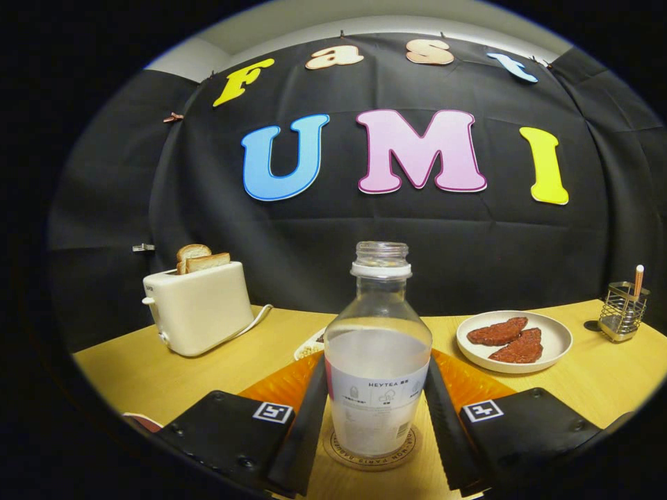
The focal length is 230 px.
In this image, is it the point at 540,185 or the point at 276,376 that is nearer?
the point at 276,376

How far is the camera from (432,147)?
50.8 centimetres

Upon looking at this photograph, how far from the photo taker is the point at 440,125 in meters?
0.493

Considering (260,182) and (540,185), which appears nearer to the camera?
(540,185)

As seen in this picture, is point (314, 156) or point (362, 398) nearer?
point (362, 398)

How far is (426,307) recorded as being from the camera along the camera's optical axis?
55.4cm

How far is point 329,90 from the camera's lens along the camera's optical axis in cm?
58.1

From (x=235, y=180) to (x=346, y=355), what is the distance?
78.4cm

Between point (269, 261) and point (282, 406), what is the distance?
0.649 meters

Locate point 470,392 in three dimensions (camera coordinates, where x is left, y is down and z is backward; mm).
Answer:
(-58, 76, -71)

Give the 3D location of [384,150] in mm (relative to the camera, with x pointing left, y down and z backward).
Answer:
(-124, -310, -549)

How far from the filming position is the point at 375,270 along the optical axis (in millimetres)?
104

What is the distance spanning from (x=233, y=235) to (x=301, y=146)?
39.7 cm

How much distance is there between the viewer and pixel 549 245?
16.56 inches

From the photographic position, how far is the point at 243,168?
0.699m

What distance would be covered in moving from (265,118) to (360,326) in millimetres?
847

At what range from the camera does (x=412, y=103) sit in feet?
1.675
